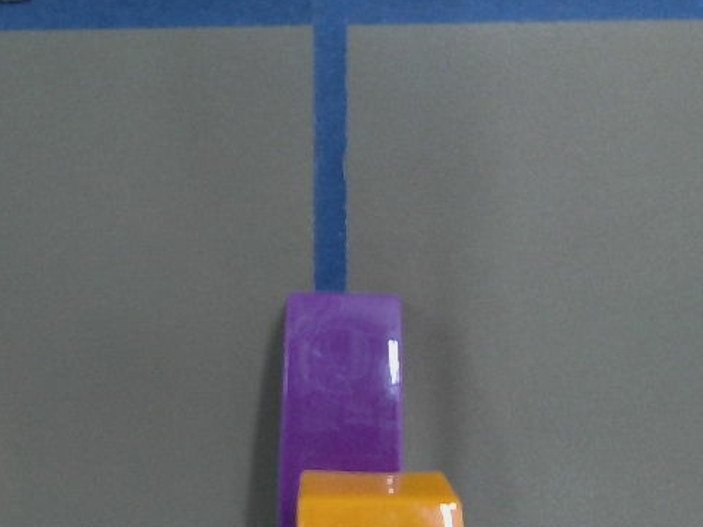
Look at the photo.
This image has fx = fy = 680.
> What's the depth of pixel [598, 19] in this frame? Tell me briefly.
The scene depth at pixel [598, 19] is 20.9 centimetres.
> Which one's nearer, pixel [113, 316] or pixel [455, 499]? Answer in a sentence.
Comparing pixel [113, 316] with pixel [455, 499], the nearer to the camera is pixel [455, 499].
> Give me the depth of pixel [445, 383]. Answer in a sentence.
From where the picture was taken, pixel [445, 383] is about 20.6 centimetres away.
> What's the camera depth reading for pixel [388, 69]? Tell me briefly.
The picture puts pixel [388, 69] at a depth of 20.7 centimetres.
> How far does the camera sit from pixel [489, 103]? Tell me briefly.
Along the camera's viewing axis, pixel [489, 103] is 20.8 centimetres out.
